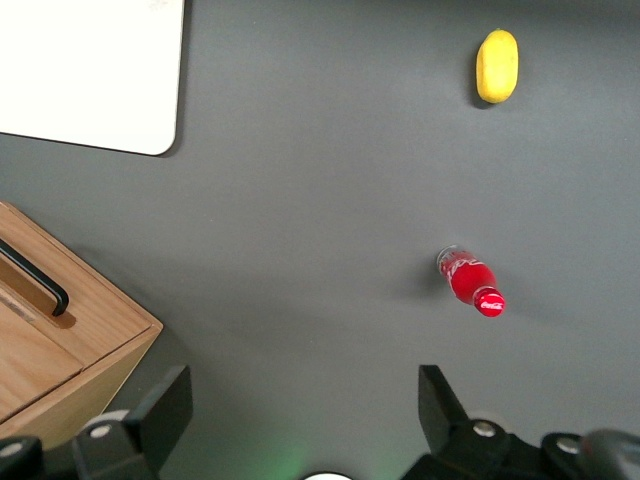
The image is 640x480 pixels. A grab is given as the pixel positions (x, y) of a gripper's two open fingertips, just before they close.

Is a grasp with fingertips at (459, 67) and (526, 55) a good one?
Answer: Yes

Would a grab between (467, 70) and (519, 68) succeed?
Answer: Yes

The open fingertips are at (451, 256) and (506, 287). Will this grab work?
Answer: No

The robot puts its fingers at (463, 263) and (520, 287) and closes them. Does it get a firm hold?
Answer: No

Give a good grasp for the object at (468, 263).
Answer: [[448, 305], [509, 271]]

